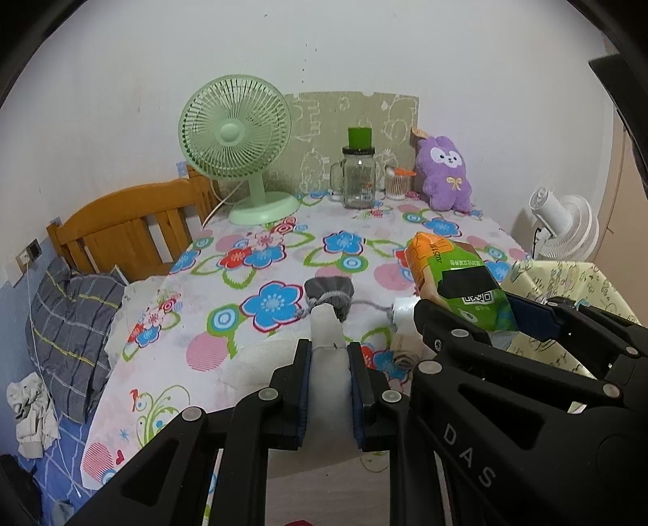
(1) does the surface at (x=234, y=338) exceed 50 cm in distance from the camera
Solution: No
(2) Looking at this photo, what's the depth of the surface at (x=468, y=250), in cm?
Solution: Roughly 13.7 cm from the viewpoint.
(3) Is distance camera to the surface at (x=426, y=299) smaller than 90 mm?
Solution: No
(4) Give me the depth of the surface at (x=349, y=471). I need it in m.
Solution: I'd say 0.159 m.
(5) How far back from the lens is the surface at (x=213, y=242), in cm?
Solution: Close to 46.6 cm.
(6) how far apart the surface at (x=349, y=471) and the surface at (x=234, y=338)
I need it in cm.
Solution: My estimate is 19.2 cm.
